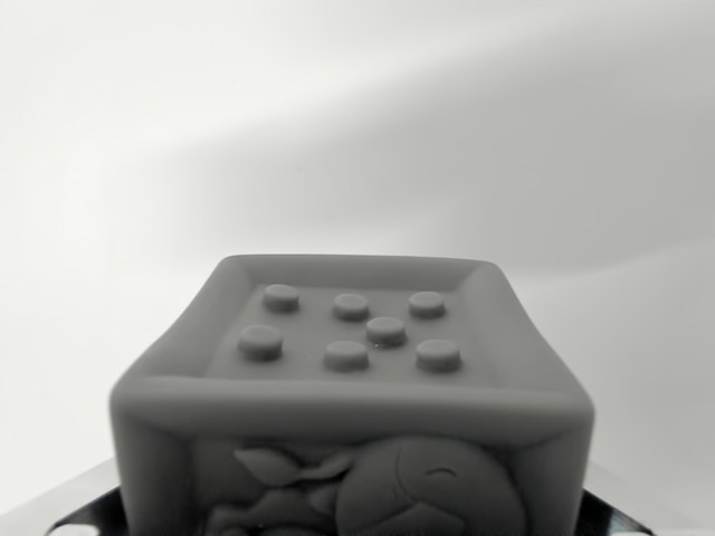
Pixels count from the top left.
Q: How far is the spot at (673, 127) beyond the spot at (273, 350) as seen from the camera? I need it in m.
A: 0.119 m
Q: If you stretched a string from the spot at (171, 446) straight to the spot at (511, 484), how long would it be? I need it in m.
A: 0.043 m
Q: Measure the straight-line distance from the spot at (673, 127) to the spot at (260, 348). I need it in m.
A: 0.179 m
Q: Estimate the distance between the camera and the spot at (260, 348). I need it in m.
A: 0.076 m
